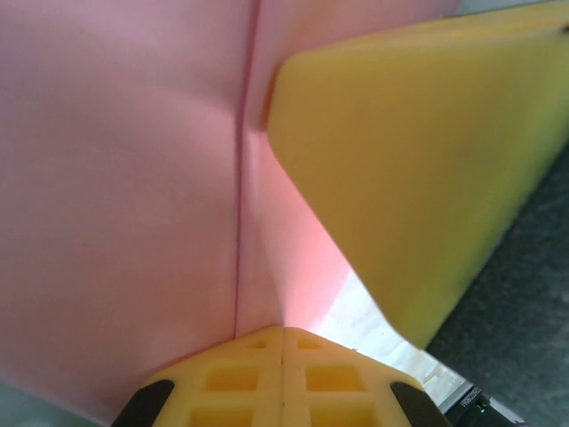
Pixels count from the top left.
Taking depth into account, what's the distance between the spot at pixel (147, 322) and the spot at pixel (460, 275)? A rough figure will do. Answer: About 2in.
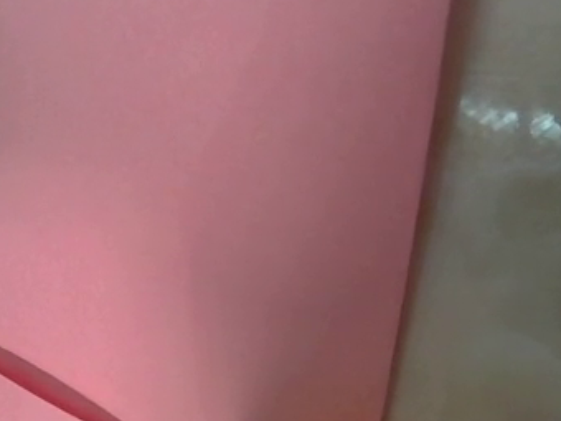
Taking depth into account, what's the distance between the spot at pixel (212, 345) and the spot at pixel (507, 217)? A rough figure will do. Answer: About 2in.
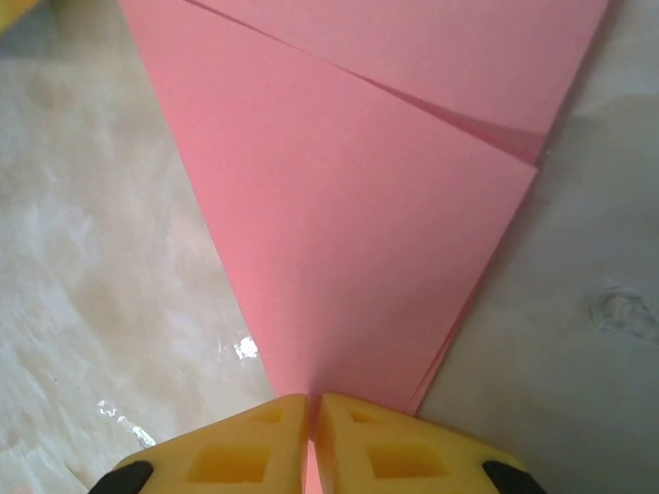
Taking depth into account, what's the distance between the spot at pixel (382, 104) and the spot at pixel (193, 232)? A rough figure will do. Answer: About 2in.
